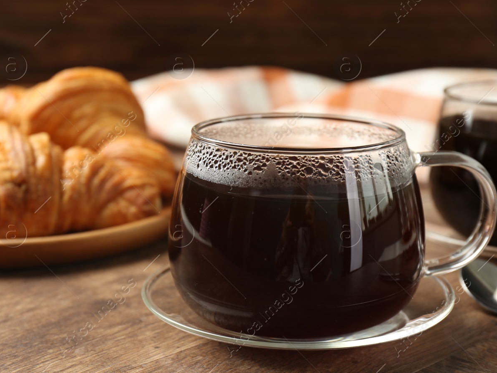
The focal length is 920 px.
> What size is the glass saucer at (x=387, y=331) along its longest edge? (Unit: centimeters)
10.2
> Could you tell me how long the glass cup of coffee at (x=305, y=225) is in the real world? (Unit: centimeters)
10.7
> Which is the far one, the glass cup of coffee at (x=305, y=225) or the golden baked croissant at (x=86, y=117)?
golden baked croissant
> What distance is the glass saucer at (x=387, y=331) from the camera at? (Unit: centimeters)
30.5
